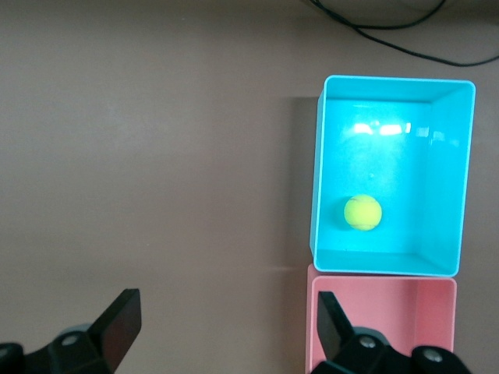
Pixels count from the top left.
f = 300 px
Would the hand remain short of the yellow-green tennis ball following a 30 cm forward move along its axis?
Answer:
Yes
For the next grasp on the yellow-green tennis ball, shift left or shift right?
Answer:
Right
